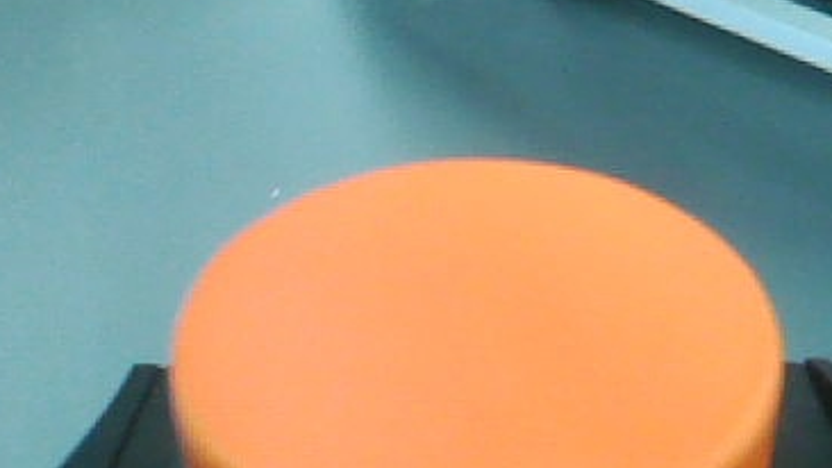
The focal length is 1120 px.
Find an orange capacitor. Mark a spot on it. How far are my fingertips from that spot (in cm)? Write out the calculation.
Where the fingertips would meet: pixel (484, 425), depth ~ 12.0 cm
Orange capacitor: pixel (476, 432), depth ~ 7.4 cm
Ahead = object depth - fingertip depth = 7.4 - 12.0 = -4.6 cm
Right of the fingertips ~ -0.1 cm
Down from the fingertips ~ -1.1 cm
Distance = sqrt(ahead**2 + right**2 + down**2) = sqrt((-4.6)**2 + (-0.1)**2 + (-1.1)**2) = 4.7 cm
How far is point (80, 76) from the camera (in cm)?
148.2
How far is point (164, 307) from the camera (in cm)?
123.8
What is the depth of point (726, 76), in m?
1.462
